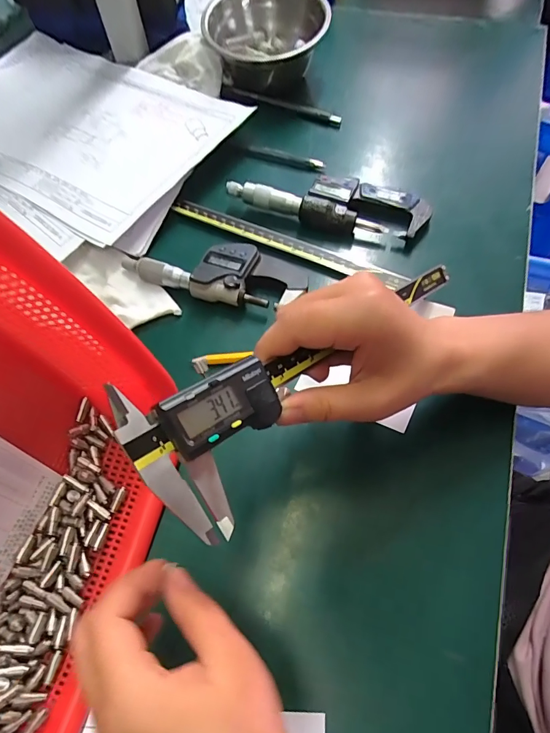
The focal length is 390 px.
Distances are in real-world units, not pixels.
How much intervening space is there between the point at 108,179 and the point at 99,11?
182 millimetres

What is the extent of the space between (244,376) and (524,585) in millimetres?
285

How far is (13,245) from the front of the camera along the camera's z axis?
0.193m

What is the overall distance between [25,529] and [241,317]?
22.9cm

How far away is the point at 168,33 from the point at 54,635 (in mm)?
594

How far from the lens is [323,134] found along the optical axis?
0.471 metres

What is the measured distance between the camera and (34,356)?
0.859ft

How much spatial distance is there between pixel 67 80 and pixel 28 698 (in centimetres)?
58.9

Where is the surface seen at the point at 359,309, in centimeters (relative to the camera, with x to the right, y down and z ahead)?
(4.1, -2.2, 20.1)

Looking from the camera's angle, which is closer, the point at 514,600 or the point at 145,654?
the point at 145,654

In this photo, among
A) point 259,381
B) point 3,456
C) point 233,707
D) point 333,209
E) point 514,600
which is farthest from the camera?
point 333,209

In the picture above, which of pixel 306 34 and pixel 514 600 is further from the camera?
pixel 306 34

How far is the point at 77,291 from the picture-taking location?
0.219 m

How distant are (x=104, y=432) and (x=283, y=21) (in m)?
0.482

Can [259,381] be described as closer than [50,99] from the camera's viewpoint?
Yes

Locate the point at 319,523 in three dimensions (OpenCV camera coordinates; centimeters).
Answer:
(3.1, 11.3, 25.6)

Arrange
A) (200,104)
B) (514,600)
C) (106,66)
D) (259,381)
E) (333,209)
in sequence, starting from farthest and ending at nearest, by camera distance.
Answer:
1. (106,66)
2. (200,104)
3. (333,209)
4. (514,600)
5. (259,381)

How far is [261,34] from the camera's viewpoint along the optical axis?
522mm

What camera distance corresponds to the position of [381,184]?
429mm

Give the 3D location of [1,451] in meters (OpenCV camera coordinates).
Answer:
(-0.162, 0.054, 0.231)

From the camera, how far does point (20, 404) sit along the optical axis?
0.847 feet

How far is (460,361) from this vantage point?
23.4 cm

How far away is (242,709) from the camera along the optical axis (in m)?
0.135
